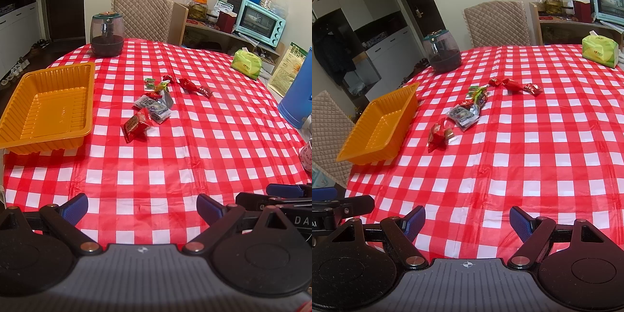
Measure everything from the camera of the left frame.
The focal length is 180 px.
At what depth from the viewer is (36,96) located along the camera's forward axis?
1.337 feet

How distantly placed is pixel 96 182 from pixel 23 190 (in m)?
0.15

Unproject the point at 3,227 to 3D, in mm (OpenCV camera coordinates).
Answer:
(-73, 36, 57)

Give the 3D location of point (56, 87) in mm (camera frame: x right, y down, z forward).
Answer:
(-281, -196, 424)

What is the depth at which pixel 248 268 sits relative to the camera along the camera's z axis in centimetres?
4.5

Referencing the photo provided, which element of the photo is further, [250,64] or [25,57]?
[25,57]

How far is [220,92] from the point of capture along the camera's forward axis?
534mm

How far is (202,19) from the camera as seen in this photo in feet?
3.43

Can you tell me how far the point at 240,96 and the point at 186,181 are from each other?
16.09 inches

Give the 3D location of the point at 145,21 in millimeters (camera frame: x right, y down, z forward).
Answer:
(-59, -969, 1020)

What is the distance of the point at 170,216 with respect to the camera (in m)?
0.28

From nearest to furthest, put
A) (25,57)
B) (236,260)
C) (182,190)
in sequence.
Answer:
(236,260) < (182,190) < (25,57)

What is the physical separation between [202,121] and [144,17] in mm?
1079

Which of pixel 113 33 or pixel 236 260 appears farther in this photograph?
pixel 113 33

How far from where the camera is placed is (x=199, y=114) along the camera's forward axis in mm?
447

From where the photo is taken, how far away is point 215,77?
0.59 m

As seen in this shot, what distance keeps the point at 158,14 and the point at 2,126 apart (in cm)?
124.4

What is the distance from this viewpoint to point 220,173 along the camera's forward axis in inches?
13.84

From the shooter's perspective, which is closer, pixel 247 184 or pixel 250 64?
pixel 247 184

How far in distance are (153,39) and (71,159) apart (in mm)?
1213

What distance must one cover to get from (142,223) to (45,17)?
3.50 m

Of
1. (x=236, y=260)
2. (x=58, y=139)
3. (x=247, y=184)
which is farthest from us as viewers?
(x=247, y=184)

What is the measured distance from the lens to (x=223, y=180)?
34.3 cm
